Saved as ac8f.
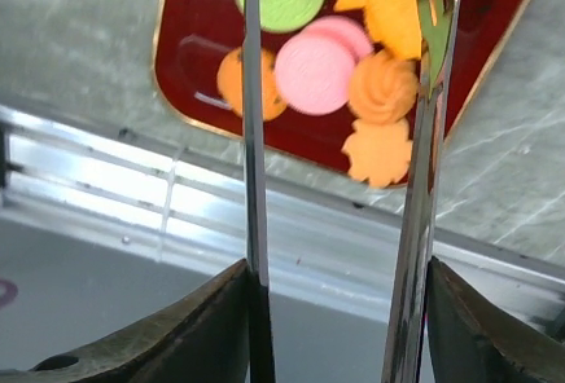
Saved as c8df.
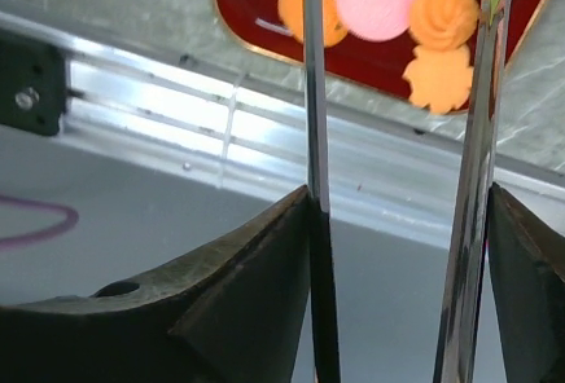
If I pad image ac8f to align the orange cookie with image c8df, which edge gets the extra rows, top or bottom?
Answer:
bottom
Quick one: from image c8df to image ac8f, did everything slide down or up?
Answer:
down
